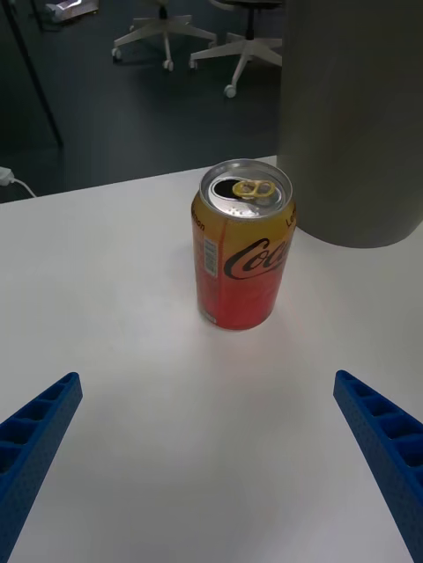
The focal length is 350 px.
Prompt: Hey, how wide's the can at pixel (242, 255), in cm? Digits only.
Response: 6.1

